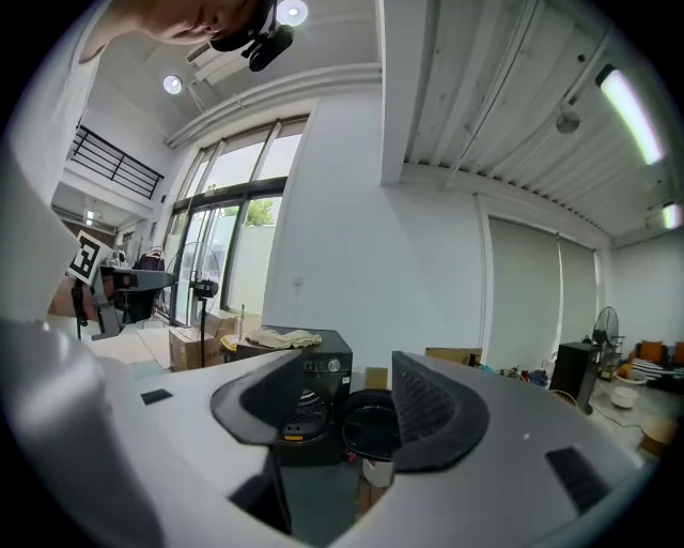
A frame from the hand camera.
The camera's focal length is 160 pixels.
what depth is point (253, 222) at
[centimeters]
231.8 cm

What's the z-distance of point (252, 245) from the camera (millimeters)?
2245 mm

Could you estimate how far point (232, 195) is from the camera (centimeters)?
239.4 cm

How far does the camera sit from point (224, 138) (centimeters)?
288.7 cm

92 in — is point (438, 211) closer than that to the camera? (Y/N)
Y

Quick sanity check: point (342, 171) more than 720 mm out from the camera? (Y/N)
Y

